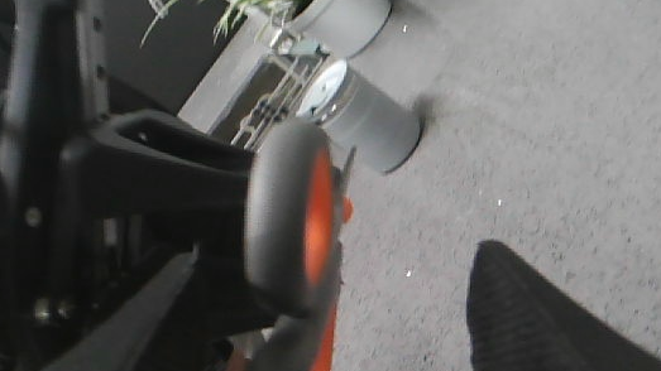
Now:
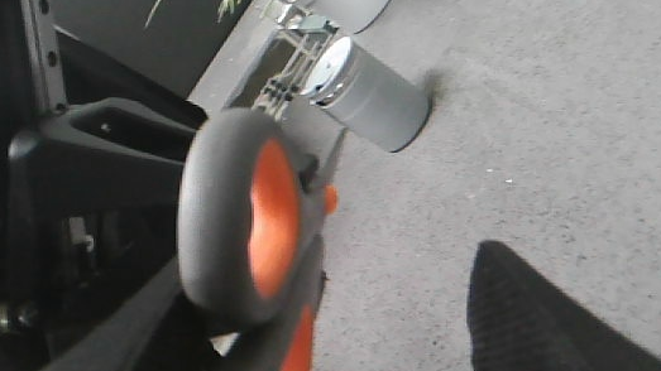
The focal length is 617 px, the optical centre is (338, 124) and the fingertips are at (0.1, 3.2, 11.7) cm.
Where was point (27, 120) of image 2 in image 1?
[76, 127]
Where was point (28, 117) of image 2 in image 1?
[76, 124]
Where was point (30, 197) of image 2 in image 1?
[84, 196]
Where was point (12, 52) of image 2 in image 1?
[63, 64]
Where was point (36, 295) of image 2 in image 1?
[74, 290]
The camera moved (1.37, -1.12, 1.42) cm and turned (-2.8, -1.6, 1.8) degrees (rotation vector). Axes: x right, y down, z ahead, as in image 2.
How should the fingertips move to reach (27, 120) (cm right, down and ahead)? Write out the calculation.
Match in image 1: (76, 127)
Lens distortion: small
Without the rotation = (76, 127) rotated by (2.8, 1.6, -1.8) degrees = (96, 105)
Shift in x = 96 − 27 = 69 px
Pixels from centre = 96 − 338 = -242 px
Depth = (focal length × move right − pixels from centre × move ahead) ÷ shift = (617 × 1.37 − (-242) × 1.42) ÷ 69 = (845.29 − (-343.64)) ÷ 69 = 1188.93 ÷ 69 = 17.2 cm
Right of the camera = (x − centre x) × depth ÷ focal length = (27 − 338) × 17.2 ÷ 617 = -8.7 cm
Down from the camera = (y − centre y) × depth ÷ focal length = (120 − 124) × 17.2 ÷ 617 = -0.1 cm
Offset = (right, down, depth) − fingertips = (-8.7, -0.1, 17.2) − (0.1, 3.2, 11.7) = (-8.8, -3.3, 5.5) cm
Between the fingers? no
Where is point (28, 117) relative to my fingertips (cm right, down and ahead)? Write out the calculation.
Match in image 1: (76, 124)
Lens distortion: small
Without the rotation = (76, 124) rotated by (2.8, 1.6, -1.8) degrees = (96, 102)
Shift in x = 96 − 28 = 68 px
Pixels from centre = 96 − 338 = -242 px
Depth = (focal length × move right − pixels from centre × move ahead) ÷ shift = (617 × 1.37 − (-242) × 1.42) ÷ 68 = (845.29 − (-343.64)) ÷ 68 = 1188.93 ÷ 68 = 17.5 cm
Right of the camera = (x − centre x) × depth ÷ focal length = (28 − 338) × 17.5 ÷ 617 = -8.8 cm
Down from the camera = (y − centre y) × depth ÷ focal length = (117 − 124) × 17.5 ÷ 617 = -0.2 cm
Offset = (right, down, depth) − fingertips = (-8.8, -0.2, 17.5) − (0.1, 3.2, 11.7) = (-8.9, -3.4, 5.8) cm
Between the fingers? no
